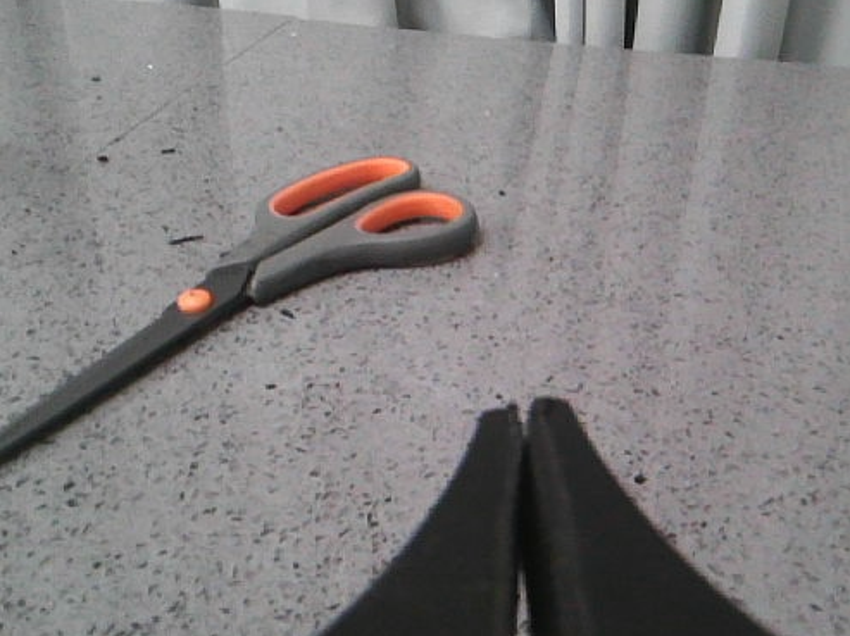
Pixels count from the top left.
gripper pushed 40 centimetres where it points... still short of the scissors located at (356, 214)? No.
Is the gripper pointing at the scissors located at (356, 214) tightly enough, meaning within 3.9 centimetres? No.
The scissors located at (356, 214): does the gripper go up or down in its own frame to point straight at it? Down.
